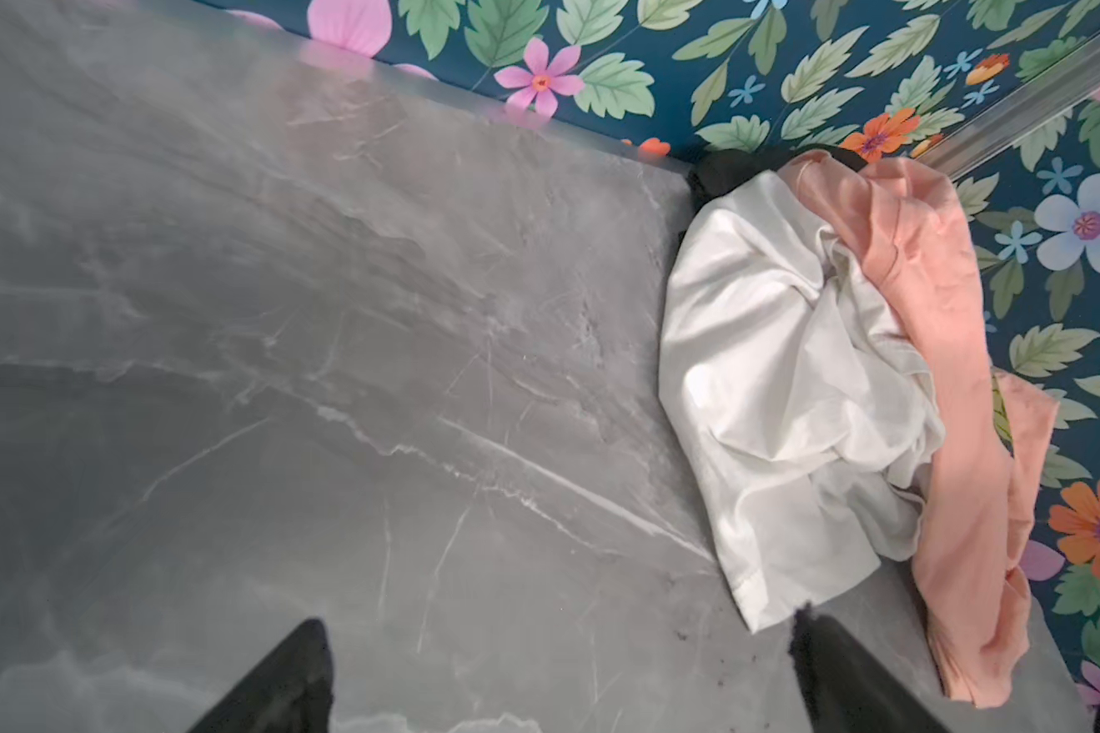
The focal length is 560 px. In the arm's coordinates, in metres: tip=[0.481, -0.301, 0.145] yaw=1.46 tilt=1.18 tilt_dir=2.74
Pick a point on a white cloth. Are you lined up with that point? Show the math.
White cloth: pixel (798, 389)
Where the gripper would land if it went straight down: (345, 710)
Gap right in the image ≈ 0.213 m
Gap up in the image ≈ 0.151 m
Image right, in the arm's axes = (cos(yaw), sin(yaw)) = (cos(1.46), sin(1.46)) = (0.111, 0.994)
Image up, in the arm's axes = (-sin(yaw), cos(yaw)) = (-0.994, 0.111)
Move = gap right × image right + gap up × image up = 0.213 × (0.111, 0.994) + 0.151 × (-0.994, 0.111) = (-0.126, 0.228) m
New position = tip + move = (0.481, -0.301) + (-0.126, 0.228) = (0.355, -0.073) m
Length of the move = √((-0.126)² + 0.228²) = 0.260 m
Lined up (within 0.02 m)? 0.260 ≥ 0.02, so no
